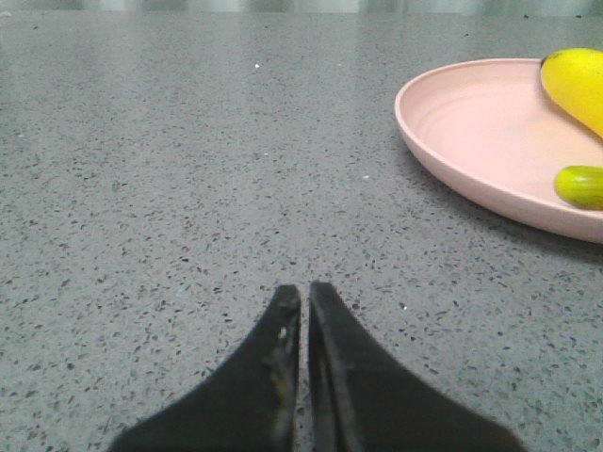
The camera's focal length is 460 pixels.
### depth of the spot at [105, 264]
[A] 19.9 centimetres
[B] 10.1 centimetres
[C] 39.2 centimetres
A

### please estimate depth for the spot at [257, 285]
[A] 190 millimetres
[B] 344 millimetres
A

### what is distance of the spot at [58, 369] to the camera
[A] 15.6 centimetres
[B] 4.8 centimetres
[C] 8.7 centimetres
A

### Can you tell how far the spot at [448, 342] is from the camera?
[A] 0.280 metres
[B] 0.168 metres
B

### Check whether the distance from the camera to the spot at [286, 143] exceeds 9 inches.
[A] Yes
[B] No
A

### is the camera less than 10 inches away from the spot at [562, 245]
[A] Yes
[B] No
A

